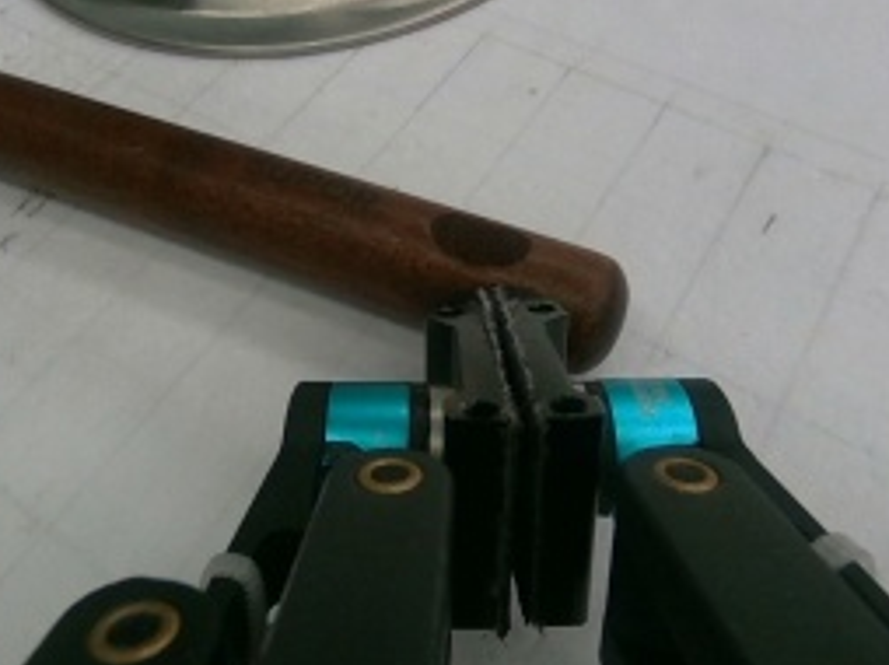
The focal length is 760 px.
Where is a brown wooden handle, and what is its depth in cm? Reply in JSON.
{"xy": [397, 250], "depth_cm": 10.8}
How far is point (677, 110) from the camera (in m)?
0.141
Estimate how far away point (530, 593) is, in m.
0.073
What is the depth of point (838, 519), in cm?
10.2
